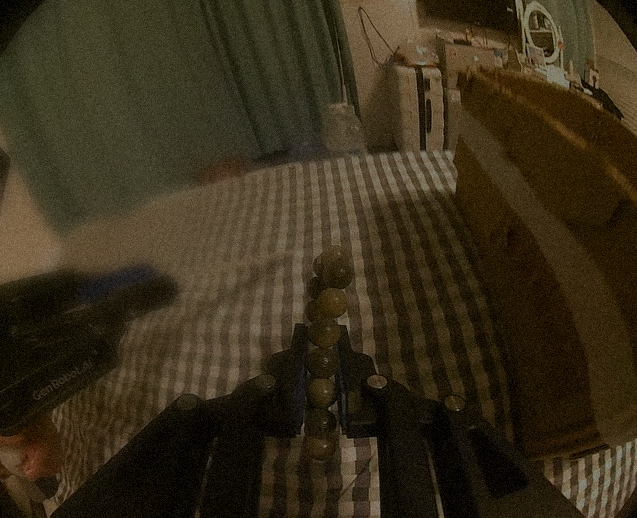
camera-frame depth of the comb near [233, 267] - 24.3 cm
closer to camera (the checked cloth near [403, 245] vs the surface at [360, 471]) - The surface at [360, 471]
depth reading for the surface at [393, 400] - 6.7 cm
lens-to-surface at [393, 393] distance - 7.0 cm
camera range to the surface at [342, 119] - 121.0 cm
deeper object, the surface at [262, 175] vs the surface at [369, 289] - The surface at [262, 175]
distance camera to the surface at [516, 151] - 11.0 cm
